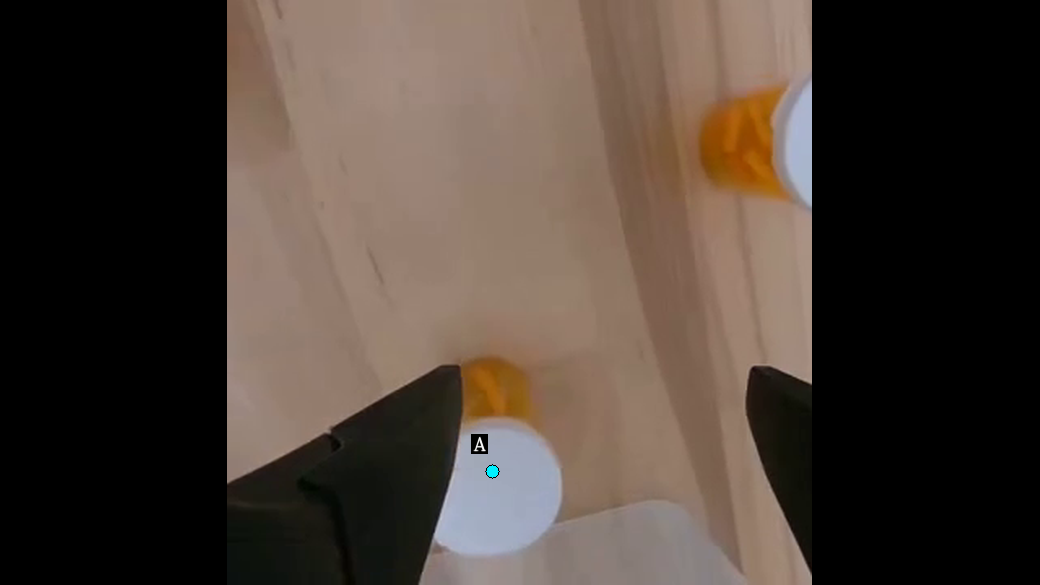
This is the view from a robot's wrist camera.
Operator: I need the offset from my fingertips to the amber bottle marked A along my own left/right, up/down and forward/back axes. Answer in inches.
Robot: 1.3 inches to the left; 2.1 inches down; 1.5 inches forward
